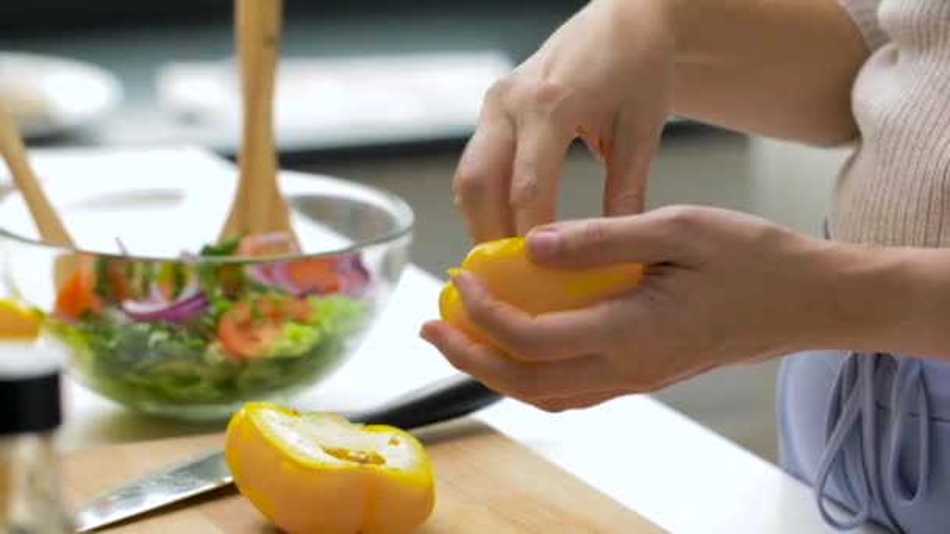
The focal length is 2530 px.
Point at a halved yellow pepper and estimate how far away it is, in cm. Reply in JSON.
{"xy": [533, 283], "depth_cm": 109.5}
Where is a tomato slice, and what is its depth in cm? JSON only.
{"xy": [258, 323], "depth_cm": 129.8}
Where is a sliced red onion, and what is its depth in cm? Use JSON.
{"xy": [166, 309], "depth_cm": 128.3}
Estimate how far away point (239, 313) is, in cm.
129.3
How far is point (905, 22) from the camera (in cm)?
125.5
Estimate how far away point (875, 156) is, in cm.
124.8
